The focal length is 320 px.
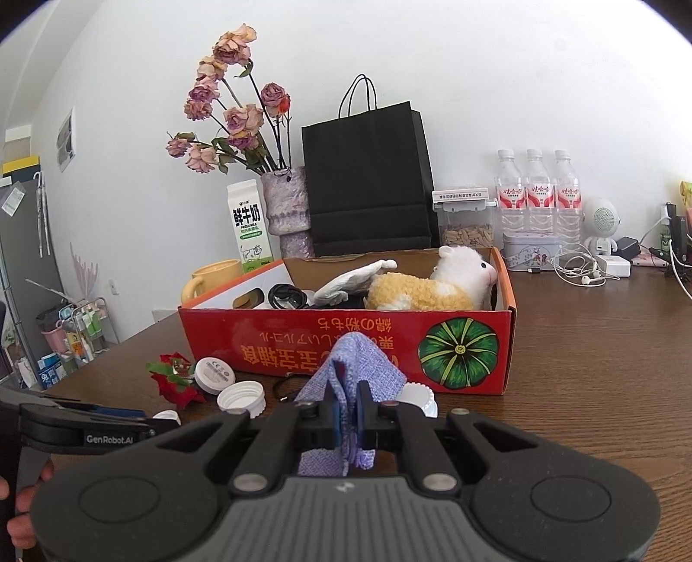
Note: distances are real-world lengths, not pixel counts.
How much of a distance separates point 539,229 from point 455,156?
0.232 meters

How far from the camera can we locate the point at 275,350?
285mm

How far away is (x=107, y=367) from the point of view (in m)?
0.381

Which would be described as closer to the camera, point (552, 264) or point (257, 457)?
point (257, 457)

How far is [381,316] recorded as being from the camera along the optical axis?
9.13 inches

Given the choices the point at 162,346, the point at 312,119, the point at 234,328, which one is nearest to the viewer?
the point at 234,328

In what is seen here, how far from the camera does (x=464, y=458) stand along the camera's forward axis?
7.0 centimetres

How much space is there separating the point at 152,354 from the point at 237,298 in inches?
6.27

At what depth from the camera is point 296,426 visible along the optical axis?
85 mm

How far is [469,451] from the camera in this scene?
6.8 centimetres

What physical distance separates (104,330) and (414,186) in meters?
1.916

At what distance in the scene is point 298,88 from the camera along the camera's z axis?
66.6cm

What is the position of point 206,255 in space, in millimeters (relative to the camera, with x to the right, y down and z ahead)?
(-470, -192, 999)

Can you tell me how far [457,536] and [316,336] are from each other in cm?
22.5

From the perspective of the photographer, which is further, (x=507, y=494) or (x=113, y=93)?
(x=113, y=93)

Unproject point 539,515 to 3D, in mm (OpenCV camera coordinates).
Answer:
(34, 36, 41)

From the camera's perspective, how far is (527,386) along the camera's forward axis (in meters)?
0.227

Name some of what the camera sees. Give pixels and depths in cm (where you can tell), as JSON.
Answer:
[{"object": "plush alpaca", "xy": [433, 285], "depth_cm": 28.0}, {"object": "red cardboard box", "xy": [302, 333], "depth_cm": 26.5}, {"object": "seed jar", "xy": [465, 223], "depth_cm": 54.5}, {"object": "purple cloth", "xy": [353, 365]}]
